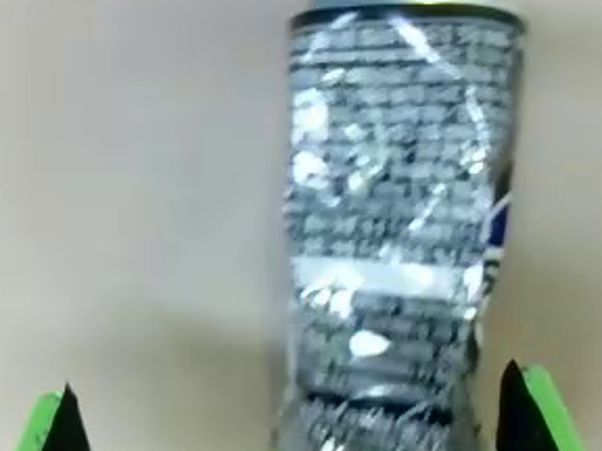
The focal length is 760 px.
Query: which is deeper pixel (207, 255) or pixel (394, 441)
Result: Pixel (207, 255).
Query: What distance is there between pixel (153, 431) and pixel (289, 437), in centimetres?
Result: About 6.0 cm.
Query: Is distance camera to the crumpled silver-grey can near (402, 272) smaller than 20 cm? (Use 'none' if it's out of view.)
Result: Yes.
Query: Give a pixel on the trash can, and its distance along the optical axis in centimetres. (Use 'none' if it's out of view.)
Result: none
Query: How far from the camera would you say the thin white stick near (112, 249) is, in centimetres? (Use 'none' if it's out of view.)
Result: none
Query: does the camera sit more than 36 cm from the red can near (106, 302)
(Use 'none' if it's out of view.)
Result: none
